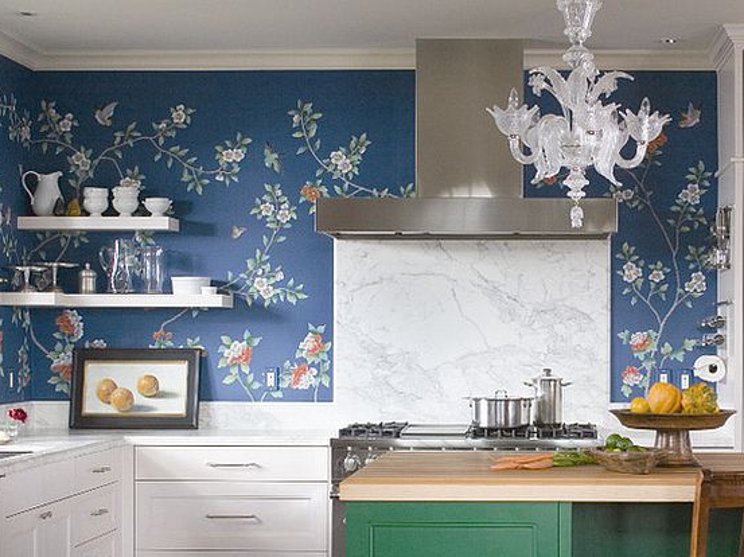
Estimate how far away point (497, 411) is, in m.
5.80
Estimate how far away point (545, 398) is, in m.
5.95
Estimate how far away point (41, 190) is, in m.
6.25
